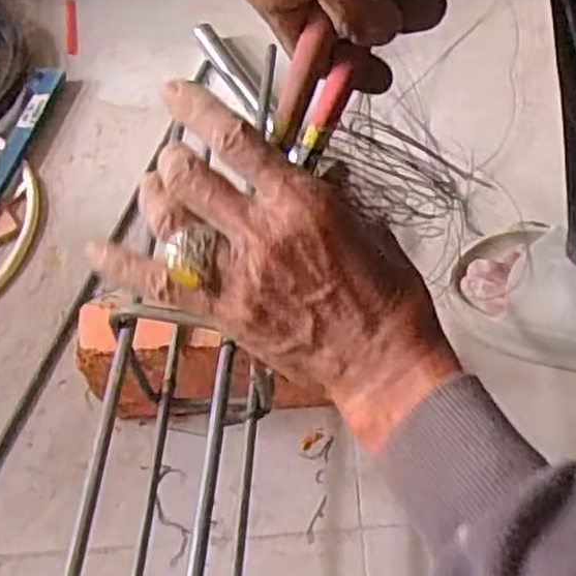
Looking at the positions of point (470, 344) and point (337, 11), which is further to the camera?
point (470, 344)

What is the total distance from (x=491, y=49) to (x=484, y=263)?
12.51 inches

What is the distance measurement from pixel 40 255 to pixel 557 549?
1.852 feet

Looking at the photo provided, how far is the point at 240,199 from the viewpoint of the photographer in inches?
12.20

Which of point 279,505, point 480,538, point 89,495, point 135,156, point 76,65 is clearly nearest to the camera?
point 480,538

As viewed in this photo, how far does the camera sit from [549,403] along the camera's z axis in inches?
22.62

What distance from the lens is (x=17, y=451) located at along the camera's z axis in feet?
1.949

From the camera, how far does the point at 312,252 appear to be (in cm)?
30.4

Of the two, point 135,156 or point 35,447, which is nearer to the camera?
point 35,447

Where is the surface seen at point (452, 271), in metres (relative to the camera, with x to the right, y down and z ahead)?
(0.133, -0.013, 0.599)

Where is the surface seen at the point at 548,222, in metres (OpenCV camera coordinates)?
(0.231, -0.058, 0.653)

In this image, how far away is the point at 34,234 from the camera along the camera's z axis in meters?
0.712

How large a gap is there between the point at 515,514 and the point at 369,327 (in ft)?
0.308

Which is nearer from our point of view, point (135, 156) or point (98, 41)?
point (135, 156)

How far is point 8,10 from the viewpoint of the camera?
2.840ft

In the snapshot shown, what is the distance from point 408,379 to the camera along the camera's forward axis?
306mm

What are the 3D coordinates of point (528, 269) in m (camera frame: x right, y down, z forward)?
(0.188, -0.015, 0.575)

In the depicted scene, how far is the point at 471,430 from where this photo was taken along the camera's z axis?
0.283 metres

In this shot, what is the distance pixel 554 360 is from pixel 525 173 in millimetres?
201

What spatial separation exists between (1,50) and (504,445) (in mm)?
753

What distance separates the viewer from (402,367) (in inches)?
12.14

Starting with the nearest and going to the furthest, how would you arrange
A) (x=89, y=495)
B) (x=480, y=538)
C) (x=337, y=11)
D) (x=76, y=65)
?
1. (x=480, y=538)
2. (x=337, y=11)
3. (x=89, y=495)
4. (x=76, y=65)

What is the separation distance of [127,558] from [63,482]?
3.17 inches
